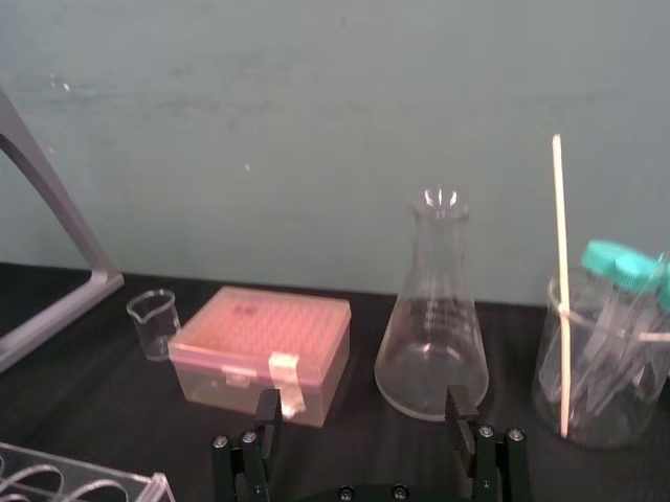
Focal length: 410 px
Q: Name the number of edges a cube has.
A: 12 edges
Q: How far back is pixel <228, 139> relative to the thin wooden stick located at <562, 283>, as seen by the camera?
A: 0.414 m
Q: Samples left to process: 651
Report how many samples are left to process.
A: 651 samples
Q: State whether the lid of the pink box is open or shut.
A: Shut
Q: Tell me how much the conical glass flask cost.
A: Can't tell from the photo
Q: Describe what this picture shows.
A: Lab items, including a small beaker, a pink-lidded box, a conical flask and a beaker of teal-capped tubes, sit on a black surface in front of a grey-green wall.
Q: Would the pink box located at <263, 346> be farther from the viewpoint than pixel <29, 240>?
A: no
